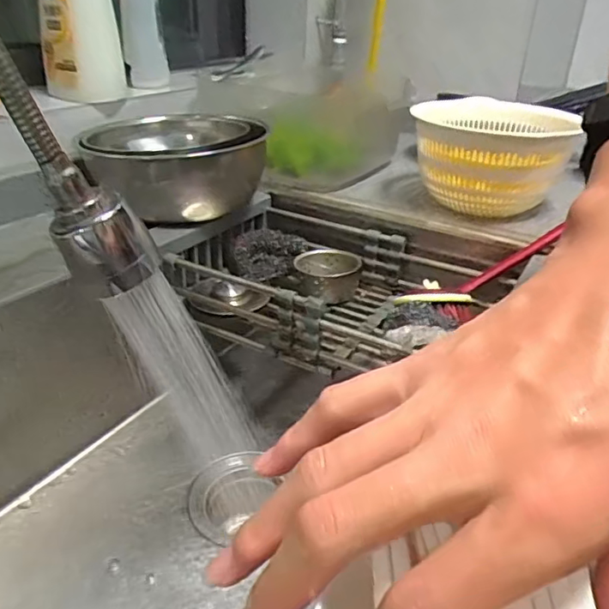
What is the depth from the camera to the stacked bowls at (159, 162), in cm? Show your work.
Edges: (76, 146), (266, 146)
Real size across the line of sight ≈ 21.1 cm
Apparent size = 266 − 76 = 190 px
Focal length ≈ 560 px
Depth = focal length × real size / apparent size = 560 × 21.1 / 190 = 62.2 cm
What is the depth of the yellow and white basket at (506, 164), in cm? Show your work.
Edges: (416, 141), (580, 141)
Real size across the line of sight ≈ 19.2 cm
Apparent size = 580 − 416 = 164 px
Depth = focal length × real size / apparent size = 560 × 19.2 / 164 = 65.6 cm
